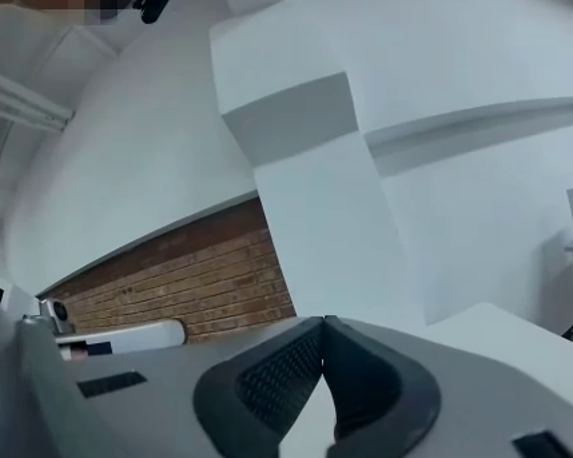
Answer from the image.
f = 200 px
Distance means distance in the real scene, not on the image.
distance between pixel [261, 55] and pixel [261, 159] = 35.7 centimetres
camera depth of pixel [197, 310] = 96.5 centimetres
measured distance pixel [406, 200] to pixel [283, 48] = 72.7 centimetres
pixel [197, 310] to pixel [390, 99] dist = 126.8 centimetres
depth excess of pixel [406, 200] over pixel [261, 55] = 17.6 centimetres
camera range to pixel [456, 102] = 52.7 centimetres
